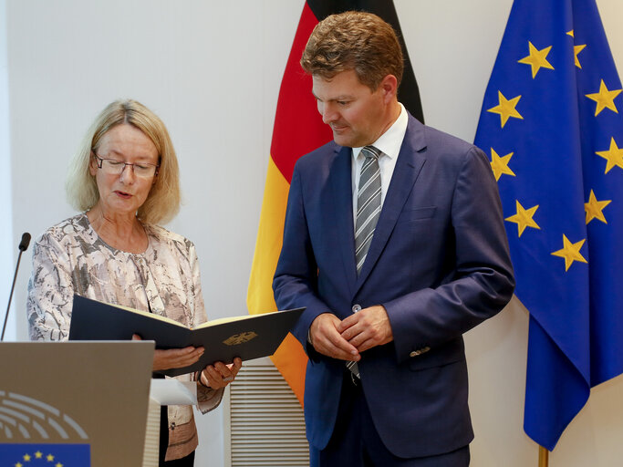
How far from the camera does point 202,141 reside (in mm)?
2806

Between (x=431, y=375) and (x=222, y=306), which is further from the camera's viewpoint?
(x=222, y=306)

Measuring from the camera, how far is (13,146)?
272 cm

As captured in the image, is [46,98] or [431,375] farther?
[46,98]

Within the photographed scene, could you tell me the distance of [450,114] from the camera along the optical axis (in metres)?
2.86

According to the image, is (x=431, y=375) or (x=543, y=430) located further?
(x=543, y=430)

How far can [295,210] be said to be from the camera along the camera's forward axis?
6.26 feet

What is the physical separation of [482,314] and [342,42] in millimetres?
813

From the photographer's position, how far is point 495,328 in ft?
9.47

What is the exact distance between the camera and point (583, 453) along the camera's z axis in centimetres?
292

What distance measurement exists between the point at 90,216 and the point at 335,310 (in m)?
0.73

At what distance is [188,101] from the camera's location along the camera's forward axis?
2.79 meters

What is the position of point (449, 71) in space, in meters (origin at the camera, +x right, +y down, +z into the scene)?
(0.61, -0.72, 2.85)

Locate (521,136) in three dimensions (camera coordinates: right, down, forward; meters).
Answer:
(0.85, -0.39, 2.62)

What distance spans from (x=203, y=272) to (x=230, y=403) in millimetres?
582

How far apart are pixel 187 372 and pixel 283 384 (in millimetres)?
1291

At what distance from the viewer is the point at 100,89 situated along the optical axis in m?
2.77

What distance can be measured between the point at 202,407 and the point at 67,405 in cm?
85

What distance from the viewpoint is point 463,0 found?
2.85m

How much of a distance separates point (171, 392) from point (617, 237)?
2046 mm

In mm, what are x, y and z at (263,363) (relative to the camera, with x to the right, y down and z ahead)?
(-210, 564, 2784)
